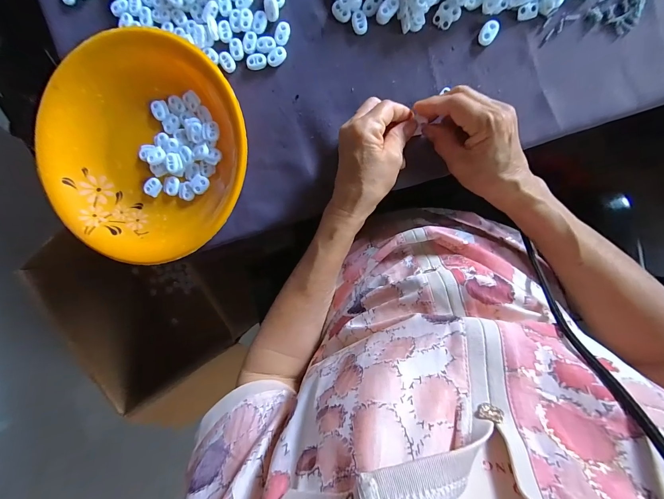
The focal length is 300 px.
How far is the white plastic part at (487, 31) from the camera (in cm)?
30.0
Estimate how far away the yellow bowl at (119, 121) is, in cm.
33.2
